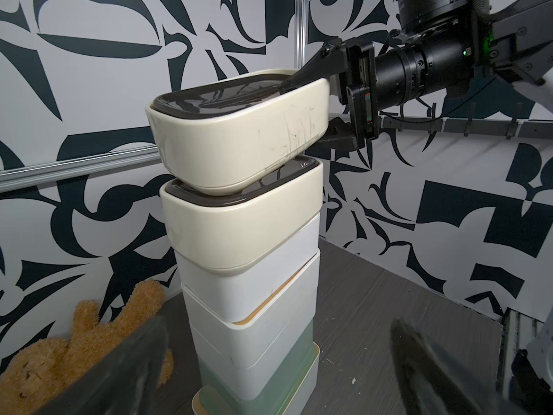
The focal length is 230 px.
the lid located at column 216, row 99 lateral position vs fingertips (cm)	left by 5
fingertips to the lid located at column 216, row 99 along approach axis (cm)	16
